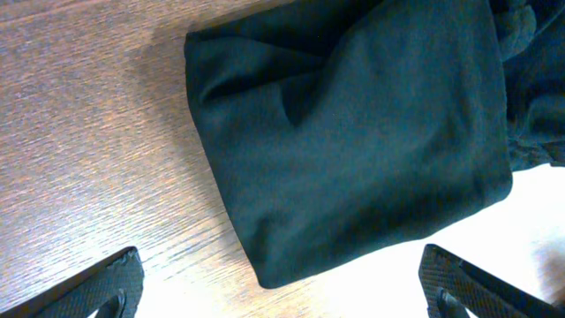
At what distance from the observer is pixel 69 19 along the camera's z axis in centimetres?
13.9

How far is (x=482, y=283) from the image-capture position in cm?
6.7

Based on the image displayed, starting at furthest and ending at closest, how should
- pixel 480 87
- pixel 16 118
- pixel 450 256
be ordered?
pixel 480 87 → pixel 16 118 → pixel 450 256

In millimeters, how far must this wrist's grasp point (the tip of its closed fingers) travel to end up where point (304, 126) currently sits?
80

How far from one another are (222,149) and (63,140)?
8.7 centimetres

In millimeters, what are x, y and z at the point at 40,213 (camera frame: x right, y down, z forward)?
(-140, 31, 163)

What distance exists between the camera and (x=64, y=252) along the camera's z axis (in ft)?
0.570

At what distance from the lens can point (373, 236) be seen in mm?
201

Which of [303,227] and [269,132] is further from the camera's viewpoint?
[303,227]

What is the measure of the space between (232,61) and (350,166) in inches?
3.61

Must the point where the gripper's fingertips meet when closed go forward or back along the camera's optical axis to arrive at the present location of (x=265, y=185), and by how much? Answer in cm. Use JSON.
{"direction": "forward", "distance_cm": 7.1}

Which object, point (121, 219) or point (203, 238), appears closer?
point (121, 219)

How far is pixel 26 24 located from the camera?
0.135 m

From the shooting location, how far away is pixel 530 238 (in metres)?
0.315

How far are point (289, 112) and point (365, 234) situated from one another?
0.105 m

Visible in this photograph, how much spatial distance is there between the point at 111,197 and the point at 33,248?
54 millimetres

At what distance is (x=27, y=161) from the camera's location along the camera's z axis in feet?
0.501

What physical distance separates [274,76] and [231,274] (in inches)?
5.78

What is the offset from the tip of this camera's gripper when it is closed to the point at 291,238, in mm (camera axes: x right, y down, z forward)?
(6, 18, 92)

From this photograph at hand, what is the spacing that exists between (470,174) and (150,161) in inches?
8.16

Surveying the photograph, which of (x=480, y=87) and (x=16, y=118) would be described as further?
(x=480, y=87)

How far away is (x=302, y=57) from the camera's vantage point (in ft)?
0.546

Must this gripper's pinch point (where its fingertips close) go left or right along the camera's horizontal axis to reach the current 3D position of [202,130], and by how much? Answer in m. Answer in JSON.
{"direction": "left", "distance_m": 0.042}

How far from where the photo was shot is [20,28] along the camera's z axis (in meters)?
0.135

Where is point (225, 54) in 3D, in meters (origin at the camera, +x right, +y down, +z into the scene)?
(-0.031, -0.057, 0.154)

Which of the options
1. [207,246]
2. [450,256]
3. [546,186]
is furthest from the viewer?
[546,186]

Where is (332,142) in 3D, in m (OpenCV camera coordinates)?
(0.028, -0.010, 0.163)
